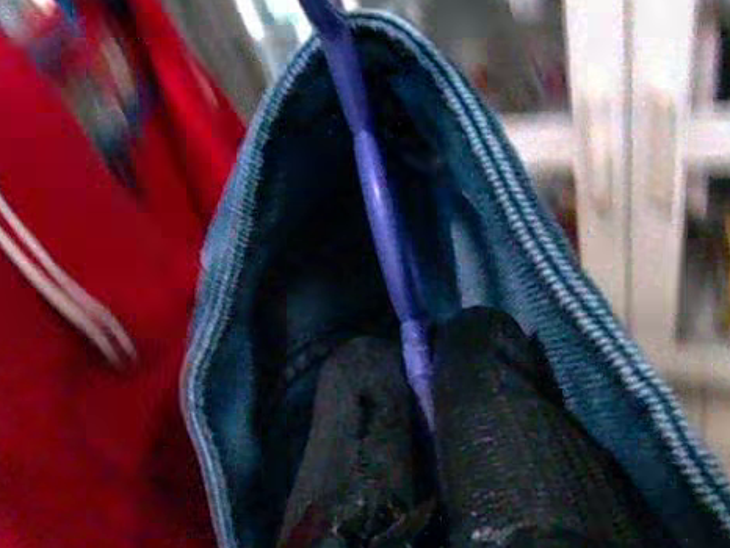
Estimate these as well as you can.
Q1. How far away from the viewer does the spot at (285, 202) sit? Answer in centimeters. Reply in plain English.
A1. In this image, the depth of the spot at (285, 202) is roughly 11.9 centimeters.

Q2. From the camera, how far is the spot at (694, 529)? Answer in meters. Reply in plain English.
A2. The spot at (694, 529) sits 0.069 meters from the camera.

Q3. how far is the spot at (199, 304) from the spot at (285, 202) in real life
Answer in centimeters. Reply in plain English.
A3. The spot at (285, 202) and the spot at (199, 304) sit about 2.5 centimeters from each other.

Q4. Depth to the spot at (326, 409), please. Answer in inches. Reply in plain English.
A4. Relative to the camera, the spot at (326, 409) sits at a depth of 3.0 inches.

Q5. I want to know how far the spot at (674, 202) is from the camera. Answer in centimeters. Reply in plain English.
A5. The distance from the camera to the spot at (674, 202) is 78.0 centimeters.

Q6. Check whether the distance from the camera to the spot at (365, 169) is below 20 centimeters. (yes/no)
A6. Yes

